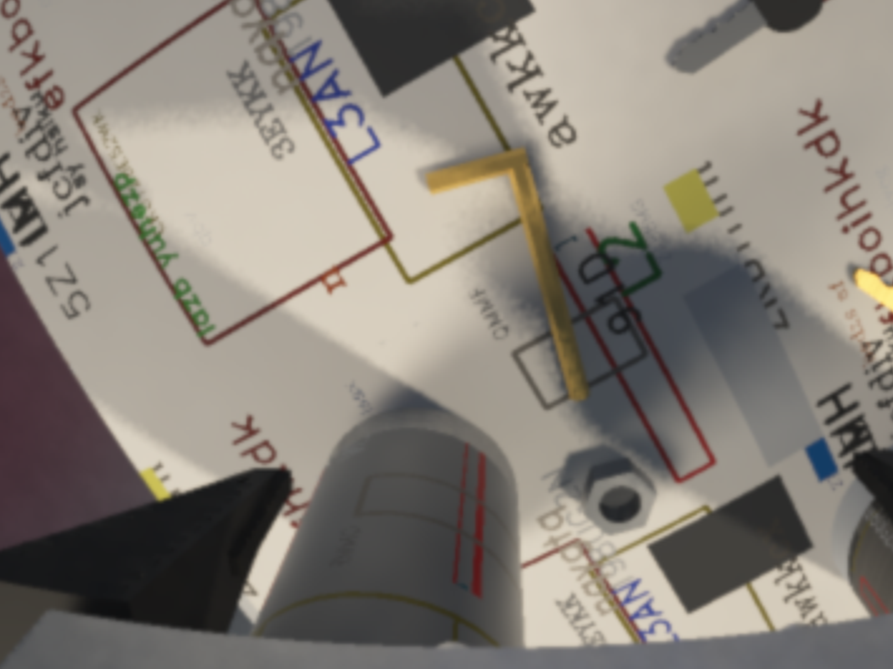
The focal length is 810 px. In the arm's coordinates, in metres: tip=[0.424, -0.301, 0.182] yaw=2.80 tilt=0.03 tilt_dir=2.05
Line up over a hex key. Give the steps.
Hex key: pixel (537, 247)
Where the gripper would land: (549, 337)
Error right in the picture ≈ -0.003 m
Error up in the picture ≈ 0.027 m
Picture right, in the arm's axes = (cos(yaw), sin(yaw)) = (cos(2.80), sin(2.80)) = (-0.942, 0.335)
Picture up, in the arm's axes = (-sin(yaw), cos(yaw)) = (-0.335, -0.942)
Move = error right × picture right + error up × picture up = -0.003 × (-0.942, 0.335) + 0.027 × (-0.335, -0.942) = (-0.006, -0.026) m
Target = tip + move = (0.424, -0.301) + (-0.006, -0.026) = (0.418, -0.327) m
Distance to move = √((-0.006)² + (-0.026)²) = 0.027 m
Already lined up (within 0.02 m)? 0.027 ≥ 0.02, so no
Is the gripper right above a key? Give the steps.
Key: pixel (763, 11)
Where the gripper would land: (549, 337)
Error right in the picture ≈ 0.059 m
Error up in the picture ≈ 0.090 m
Picture right, in the arm's axes = (cos(yaw), sin(yaw)) = (cos(2.80), sin(2.80)) = (-0.942, 0.335)
Picture up, in the arm's axes = (-sin(yaw), cos(yaw)) = (-0.335, -0.942)
Move = error right × picture right + error up × picture up = 0.059 × (-0.942, 0.335) + 0.090 × (-0.335, -0.942) = (-0.086, -0.065) m
Target = tip + move = (0.424, -0.301) + (-0.086, -0.065) = (0.338, -0.366) m
Distance to move = √((-0.086)² + (-0.065)²) = 0.108 m
Lined up (within 0.02 m)? 0.108 ≥ 0.02, so no
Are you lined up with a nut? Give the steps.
Nut: pixel (625, 511)
Where the gripper would land: (549, 337)
Error right in the picture ≈ 0.021 m
Error up in the picture ≈ -0.054 m
Picture right, in the arm's axes = (cos(yaw), sin(yaw)) = (cos(2.80), sin(2.80)) = (-0.942, 0.335)
Picture up, in the arm's axes = (-sin(yaw), cos(yaw)) = (-0.335, -0.942)
Move = error right × picture right + error up × picture up = 0.021 × (-0.942, 0.335) + (-0.054) × (-0.335, -0.942) = (-0.002, 0.058) m
Target = tip + move = (0.424, -0.301) + (-0.002, 0.058) = (0.422, -0.243) m
Distance to move = √((-0.002)² + 0.058²) = 0.058 m
Lined up (within 0.02 m)? 0.058 ≥ 0.02, so no
